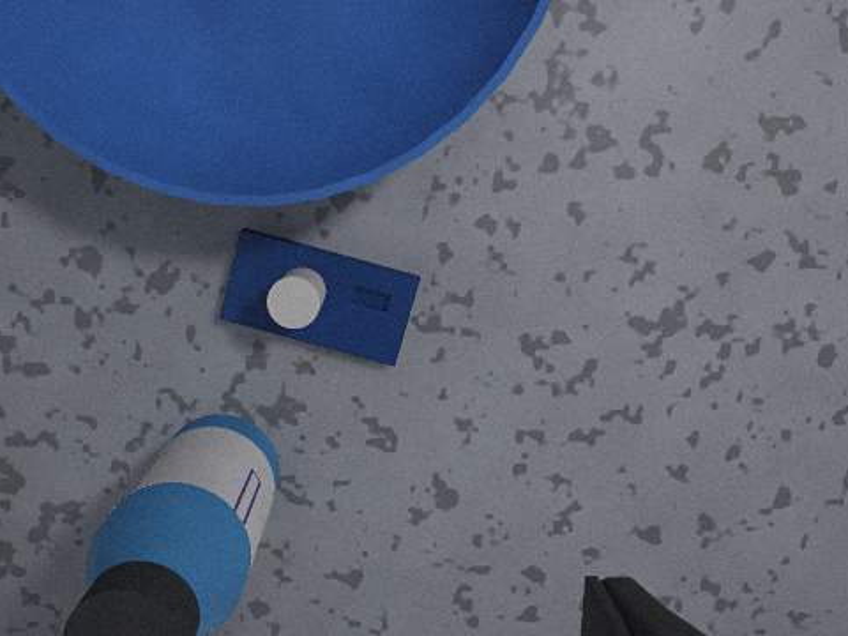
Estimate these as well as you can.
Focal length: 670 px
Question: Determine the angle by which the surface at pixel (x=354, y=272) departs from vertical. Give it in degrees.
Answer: 89

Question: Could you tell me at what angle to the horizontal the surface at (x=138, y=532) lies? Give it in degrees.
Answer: 65

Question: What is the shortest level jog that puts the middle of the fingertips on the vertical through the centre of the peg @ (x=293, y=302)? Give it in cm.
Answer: 2.9

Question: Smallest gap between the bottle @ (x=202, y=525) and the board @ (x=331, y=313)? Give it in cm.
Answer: 3.8

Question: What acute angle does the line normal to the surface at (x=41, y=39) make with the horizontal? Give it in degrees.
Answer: 32

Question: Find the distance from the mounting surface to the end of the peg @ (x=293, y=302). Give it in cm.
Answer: 2.7

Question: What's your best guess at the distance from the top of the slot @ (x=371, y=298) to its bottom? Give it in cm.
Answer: 0.3

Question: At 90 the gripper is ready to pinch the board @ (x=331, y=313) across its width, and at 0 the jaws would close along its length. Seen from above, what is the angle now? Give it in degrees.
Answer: 16

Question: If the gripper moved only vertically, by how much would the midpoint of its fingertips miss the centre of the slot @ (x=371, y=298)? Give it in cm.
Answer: 2.8

